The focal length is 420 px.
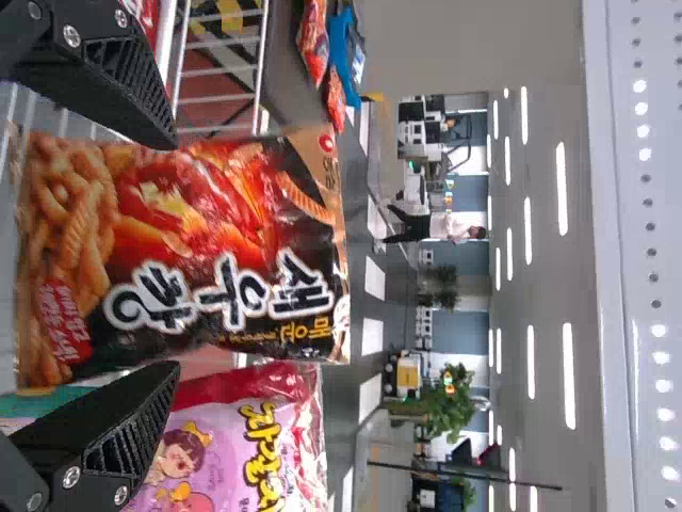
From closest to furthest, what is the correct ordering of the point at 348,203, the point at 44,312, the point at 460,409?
the point at 44,312
the point at 348,203
the point at 460,409

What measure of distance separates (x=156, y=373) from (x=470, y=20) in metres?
2.03

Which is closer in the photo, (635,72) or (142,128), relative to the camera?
(142,128)

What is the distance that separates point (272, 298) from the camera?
254 mm

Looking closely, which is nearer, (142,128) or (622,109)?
(142,128)

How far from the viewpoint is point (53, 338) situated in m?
0.23

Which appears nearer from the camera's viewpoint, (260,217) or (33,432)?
(33,432)

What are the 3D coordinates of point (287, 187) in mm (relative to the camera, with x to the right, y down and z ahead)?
(-38, -43, 270)

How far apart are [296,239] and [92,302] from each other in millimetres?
122

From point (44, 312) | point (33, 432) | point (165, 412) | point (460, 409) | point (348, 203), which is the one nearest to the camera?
point (33, 432)

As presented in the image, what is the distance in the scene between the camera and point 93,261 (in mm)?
235

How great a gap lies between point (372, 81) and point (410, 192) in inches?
202.11

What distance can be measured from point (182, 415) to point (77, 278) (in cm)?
9.9

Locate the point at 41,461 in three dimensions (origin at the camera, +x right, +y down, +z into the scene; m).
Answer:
(-0.067, 0.046, 0.091)

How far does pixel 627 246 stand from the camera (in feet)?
0.86

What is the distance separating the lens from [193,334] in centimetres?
24.2

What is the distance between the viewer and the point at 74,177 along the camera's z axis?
244mm

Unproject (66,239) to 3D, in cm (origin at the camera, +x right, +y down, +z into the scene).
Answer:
(-15.9, -0.8, 23.7)

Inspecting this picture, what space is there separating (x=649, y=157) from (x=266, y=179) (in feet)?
0.81

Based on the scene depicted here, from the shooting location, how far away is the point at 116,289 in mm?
235

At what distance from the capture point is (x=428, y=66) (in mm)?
2064

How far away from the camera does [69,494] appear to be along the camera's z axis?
9.2 cm

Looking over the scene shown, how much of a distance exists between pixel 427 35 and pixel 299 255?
1.95 m
